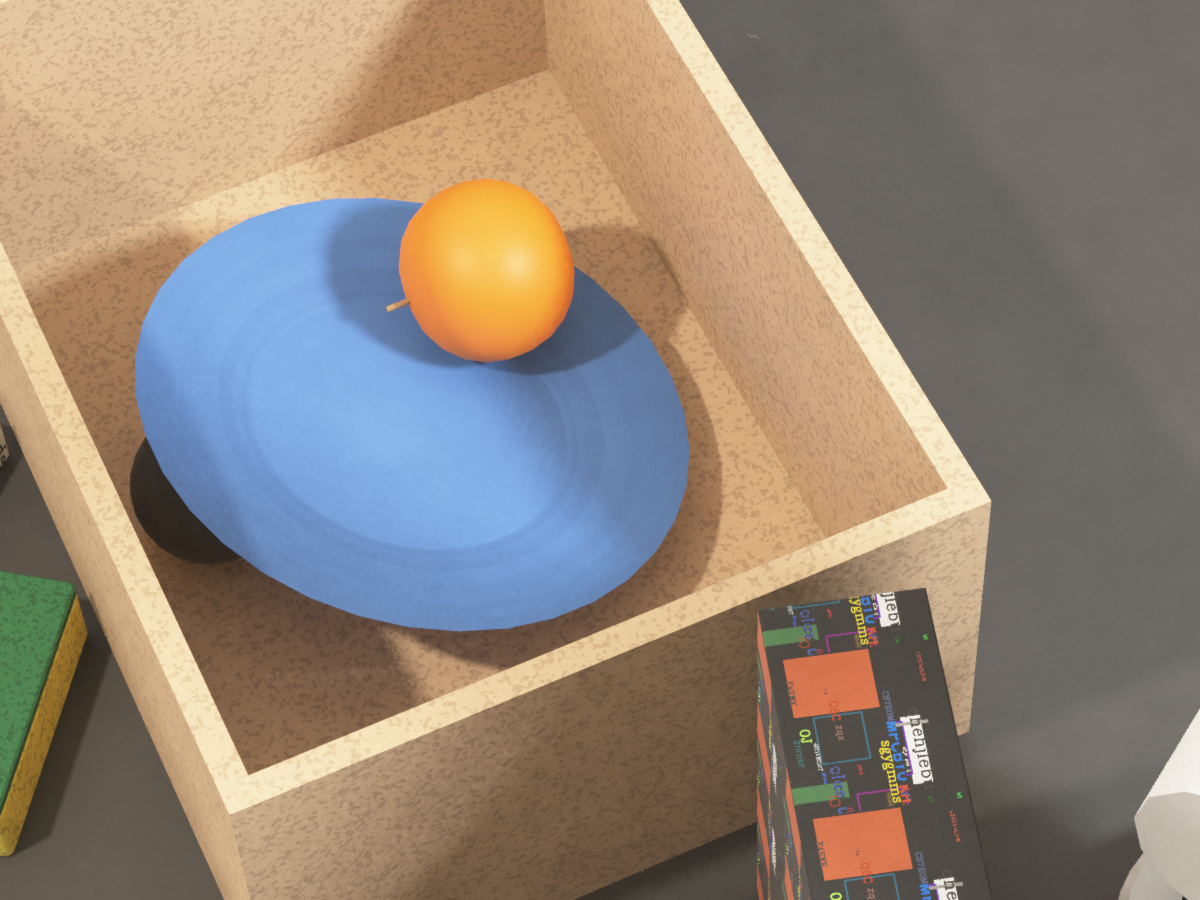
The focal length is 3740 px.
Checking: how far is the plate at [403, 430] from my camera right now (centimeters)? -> 154 centimetres
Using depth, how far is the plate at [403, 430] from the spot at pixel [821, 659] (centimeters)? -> 31 centimetres
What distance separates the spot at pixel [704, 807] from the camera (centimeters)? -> 146 centimetres
